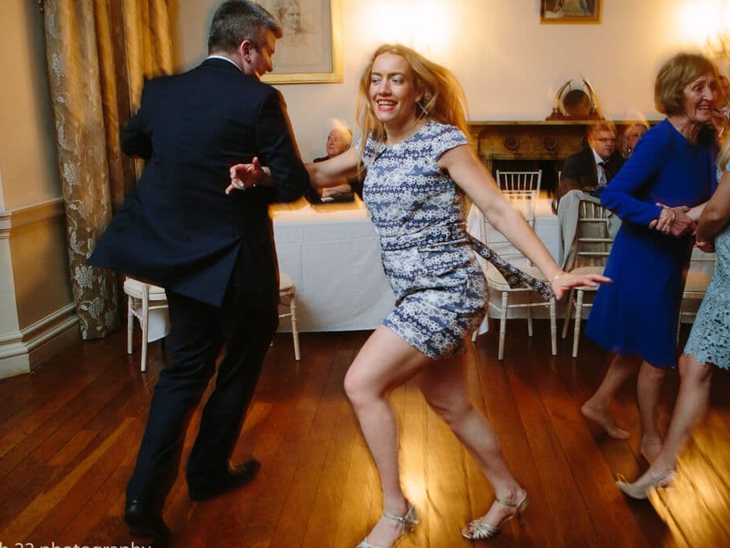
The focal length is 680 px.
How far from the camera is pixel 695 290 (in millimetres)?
3454

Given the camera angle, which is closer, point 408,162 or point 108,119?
point 408,162

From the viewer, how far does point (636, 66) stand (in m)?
6.62

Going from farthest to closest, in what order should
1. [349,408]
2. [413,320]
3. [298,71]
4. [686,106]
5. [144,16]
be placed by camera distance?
[298,71] > [144,16] > [349,408] > [686,106] > [413,320]

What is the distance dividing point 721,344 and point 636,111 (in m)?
5.19

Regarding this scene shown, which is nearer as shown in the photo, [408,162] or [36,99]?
[408,162]

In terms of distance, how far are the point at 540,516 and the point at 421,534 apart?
0.39m

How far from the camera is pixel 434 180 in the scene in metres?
1.74

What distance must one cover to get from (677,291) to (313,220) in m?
2.06

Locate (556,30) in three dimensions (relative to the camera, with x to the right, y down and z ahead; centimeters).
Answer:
(187, -238, 661)

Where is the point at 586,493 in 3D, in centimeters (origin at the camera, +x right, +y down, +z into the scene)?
(74, 73, 227)

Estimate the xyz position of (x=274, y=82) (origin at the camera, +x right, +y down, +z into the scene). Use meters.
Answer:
(-0.88, -1.86, 6.62)

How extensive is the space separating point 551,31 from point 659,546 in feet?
18.7

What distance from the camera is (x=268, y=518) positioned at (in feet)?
7.09

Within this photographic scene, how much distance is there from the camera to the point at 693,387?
207 centimetres

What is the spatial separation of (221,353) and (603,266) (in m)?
2.23

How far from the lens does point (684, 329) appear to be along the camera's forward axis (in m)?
4.21

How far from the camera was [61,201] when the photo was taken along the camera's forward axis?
402cm

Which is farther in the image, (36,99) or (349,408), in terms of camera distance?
(36,99)

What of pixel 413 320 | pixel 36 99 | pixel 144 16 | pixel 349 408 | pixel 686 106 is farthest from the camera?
pixel 144 16

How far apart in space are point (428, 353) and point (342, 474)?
2.90 feet

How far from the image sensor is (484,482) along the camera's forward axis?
7.74 ft

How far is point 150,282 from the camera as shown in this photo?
6.29ft
